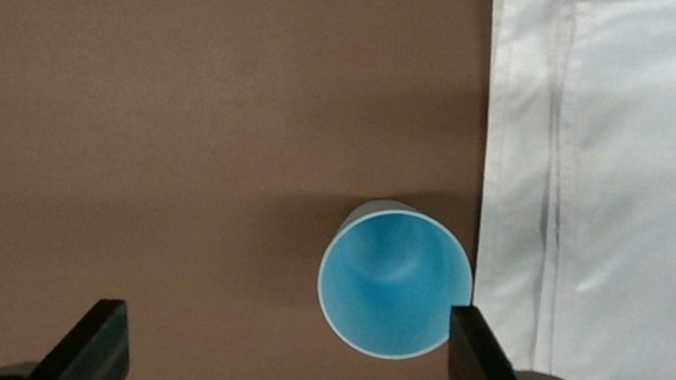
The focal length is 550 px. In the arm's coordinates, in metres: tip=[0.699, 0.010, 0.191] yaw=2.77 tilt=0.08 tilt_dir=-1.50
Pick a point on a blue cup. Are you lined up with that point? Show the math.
Blue cup: at (393, 281)
Where the gripper would land: (318, 214)
Offset right in the image ≈ 0.047 m
Offset up in the image ≈ -0.044 m
Image right, in the arm's axes = (cos(yaw), sin(yaw)) = (cos(2.77), sin(2.77)) = (-0.932, 0.363)
Image up, in the arm's axes = (-sin(yaw), cos(yaw)) = (-0.363, -0.932)
Move = offset right × image right + offset up × image up = 0.047 × (-0.932, 0.363) + (-0.044) × (-0.363, -0.932) = (-0.028, 0.058) m
New position = tip + move = (0.699, 0.010) + (-0.028, 0.058) = (0.671, 0.068) m
Length of the move = √((-0.028)² + 0.058²) = 0.064 m
Lined up (within 0.02 m)? 0.064 ≥ 0.02, so no
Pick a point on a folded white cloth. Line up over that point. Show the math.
Folded white cloth: at (659, 204)
Where the gripper would land: (318, 214)
Offset right in the image ≈ 0.216 m
Offset up in the image ≈ 0.004 m
Image right, in the arm's axes = (cos(yaw), sin(yaw)) = (cos(2.77), sin(2.77)) = (-0.932, 0.363)
Image up, in the arm's axes = (-sin(yaw), cos(yaw)) = (-0.363, -0.932)
Move = offset right × image right + offset up × image up = 0.216 × (-0.932, 0.363) + 0.004 × (-0.363, -0.932) = (-0.203, 0.075) m
New position = tip + move = (0.699, 0.010) + (-0.203, 0.075) = (0.496, 0.085) m
Length of the move = √((-0.203)² + 0.075²) = 0.216 m
Lined up already (within 0.02 m)? 0.216 ≥ 0.02, so no
